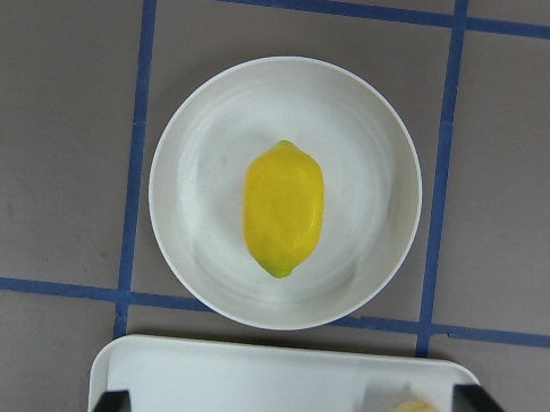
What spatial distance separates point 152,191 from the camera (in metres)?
0.375

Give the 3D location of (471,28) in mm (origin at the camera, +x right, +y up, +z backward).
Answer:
(149, 135, -408)

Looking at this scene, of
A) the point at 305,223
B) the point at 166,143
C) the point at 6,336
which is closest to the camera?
the point at 305,223

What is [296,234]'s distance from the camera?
34.8 cm

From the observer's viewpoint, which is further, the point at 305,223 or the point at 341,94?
the point at 341,94

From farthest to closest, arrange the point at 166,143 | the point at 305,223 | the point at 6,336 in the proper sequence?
the point at 6,336
the point at 166,143
the point at 305,223

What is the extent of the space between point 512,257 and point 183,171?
26.5cm

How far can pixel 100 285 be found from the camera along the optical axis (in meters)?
0.405

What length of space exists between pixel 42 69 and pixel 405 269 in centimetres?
31.8

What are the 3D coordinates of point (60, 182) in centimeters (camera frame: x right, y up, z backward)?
(-16.5, 1.8, -39.8)

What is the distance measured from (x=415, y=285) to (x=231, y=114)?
195mm

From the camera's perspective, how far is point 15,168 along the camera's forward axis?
0.396 metres

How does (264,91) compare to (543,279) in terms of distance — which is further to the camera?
(543,279)

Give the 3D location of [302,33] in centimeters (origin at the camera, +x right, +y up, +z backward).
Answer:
(2.0, 13.1, -40.1)

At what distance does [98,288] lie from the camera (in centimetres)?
40.5

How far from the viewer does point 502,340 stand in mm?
426

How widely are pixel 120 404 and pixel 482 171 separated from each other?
1.162 ft

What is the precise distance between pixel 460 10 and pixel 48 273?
14.76 inches

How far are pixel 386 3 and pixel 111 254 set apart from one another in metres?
0.284

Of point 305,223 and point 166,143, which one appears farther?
point 166,143

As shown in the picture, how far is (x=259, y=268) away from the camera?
0.408 meters

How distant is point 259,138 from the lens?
40.1 cm

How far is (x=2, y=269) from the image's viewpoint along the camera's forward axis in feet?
1.313
